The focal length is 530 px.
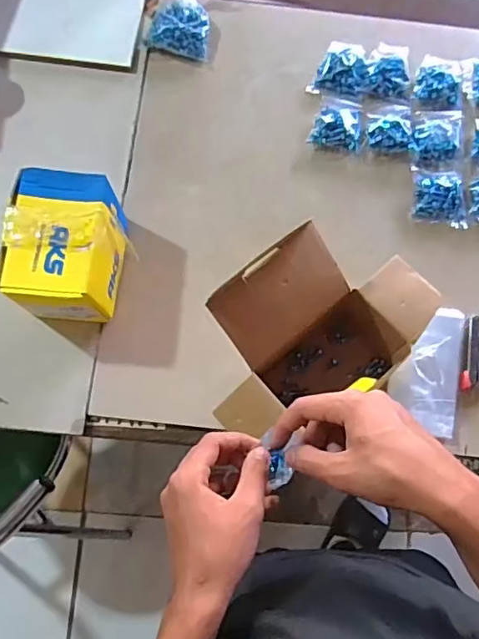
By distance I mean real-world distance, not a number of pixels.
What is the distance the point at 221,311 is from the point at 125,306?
7.64 inches

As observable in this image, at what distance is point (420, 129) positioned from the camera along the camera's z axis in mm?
719

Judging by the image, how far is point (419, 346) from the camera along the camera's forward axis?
65.2 centimetres

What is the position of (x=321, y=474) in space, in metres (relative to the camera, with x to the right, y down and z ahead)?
(0.061, 0.115, 0.389)

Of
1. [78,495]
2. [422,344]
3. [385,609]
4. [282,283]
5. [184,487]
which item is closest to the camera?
[385,609]

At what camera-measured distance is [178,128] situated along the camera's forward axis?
739mm

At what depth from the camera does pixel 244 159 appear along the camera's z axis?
2.412 feet

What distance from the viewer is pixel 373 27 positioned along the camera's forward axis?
0.768m

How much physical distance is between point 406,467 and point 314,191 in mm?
453

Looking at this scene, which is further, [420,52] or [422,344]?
[420,52]

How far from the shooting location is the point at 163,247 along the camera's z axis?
27.20 inches

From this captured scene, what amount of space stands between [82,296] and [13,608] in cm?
149.0

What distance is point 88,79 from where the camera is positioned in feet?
2.511

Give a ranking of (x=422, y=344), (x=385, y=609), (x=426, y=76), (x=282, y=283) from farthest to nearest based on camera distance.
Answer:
1. (x=426, y=76)
2. (x=422, y=344)
3. (x=282, y=283)
4. (x=385, y=609)

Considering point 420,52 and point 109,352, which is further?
point 420,52

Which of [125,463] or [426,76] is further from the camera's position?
[125,463]

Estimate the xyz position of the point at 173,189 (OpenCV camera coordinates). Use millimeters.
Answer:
(-86, -169, 717)

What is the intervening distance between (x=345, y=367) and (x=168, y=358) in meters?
0.219

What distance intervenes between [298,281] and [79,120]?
1.354 feet

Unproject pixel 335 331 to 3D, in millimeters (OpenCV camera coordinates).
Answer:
(116, 15, 638)

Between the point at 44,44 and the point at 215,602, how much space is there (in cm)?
75.2

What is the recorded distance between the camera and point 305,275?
54.1 centimetres

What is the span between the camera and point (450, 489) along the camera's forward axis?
13.27 inches
